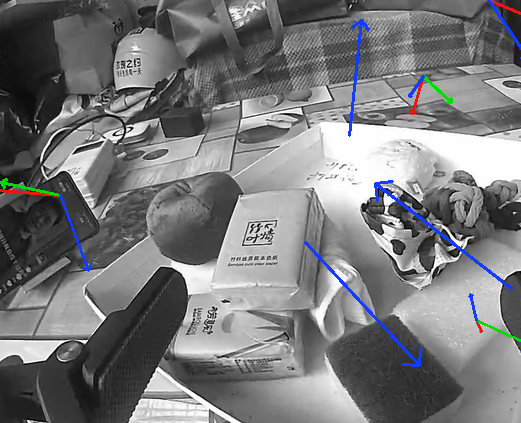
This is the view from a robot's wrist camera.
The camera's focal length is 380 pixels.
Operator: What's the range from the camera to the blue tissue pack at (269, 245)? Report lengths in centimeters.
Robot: About 20.0 centimeters.
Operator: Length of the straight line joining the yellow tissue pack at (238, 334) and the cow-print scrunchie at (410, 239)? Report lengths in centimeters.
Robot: About 10.5 centimeters.
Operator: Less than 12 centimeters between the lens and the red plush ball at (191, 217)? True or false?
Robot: False.
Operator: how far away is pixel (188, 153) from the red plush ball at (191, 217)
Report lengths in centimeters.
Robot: About 32.7 centimeters.
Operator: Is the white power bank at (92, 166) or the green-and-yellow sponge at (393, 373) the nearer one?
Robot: The green-and-yellow sponge.
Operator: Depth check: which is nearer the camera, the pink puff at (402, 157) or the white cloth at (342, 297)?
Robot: The white cloth.
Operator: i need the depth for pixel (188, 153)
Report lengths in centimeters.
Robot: About 53.8 centimeters.
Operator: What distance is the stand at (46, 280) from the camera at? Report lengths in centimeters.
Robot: About 32.0 centimeters.
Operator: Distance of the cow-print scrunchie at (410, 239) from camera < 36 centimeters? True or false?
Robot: True.
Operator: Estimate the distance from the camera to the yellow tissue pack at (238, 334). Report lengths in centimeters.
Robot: About 19.0 centimeters.
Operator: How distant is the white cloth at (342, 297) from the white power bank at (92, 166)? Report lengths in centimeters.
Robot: About 39.2 centimeters.
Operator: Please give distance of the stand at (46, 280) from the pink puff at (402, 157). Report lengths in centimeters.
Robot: About 34.4 centimeters.
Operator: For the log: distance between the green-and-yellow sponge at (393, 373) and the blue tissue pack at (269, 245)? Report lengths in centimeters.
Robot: About 9.1 centimeters.
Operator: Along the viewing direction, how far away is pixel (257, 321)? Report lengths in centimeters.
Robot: About 19.7 centimeters.
